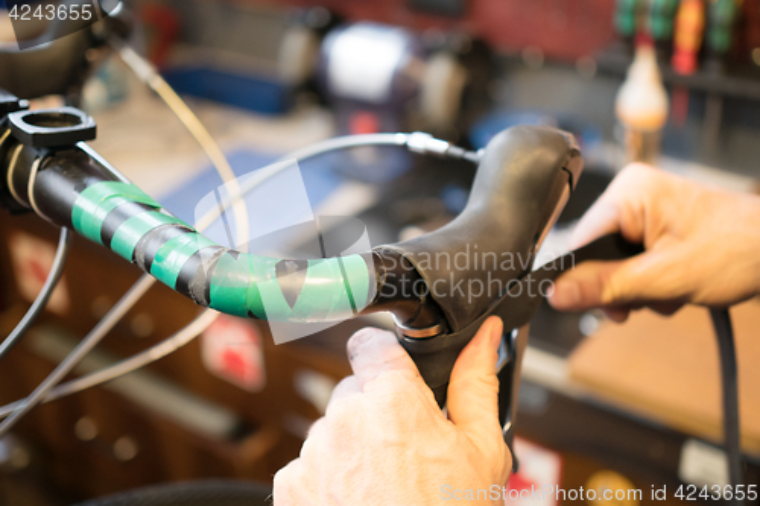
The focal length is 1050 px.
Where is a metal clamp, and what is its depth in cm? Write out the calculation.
Position in the image: (52, 126)
Opposite edges: (11, 126), (96, 128)
Apparent span = sqrt((96 - 11)^2 + (128 - 126)^2) = 85 px
True span: about 4.4 cm
Depth = focal length * true span / apparent span = 1050 * 4.4 / 85 = 54.4 cm
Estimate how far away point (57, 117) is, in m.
0.56
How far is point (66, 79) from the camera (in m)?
0.67
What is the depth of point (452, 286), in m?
0.54
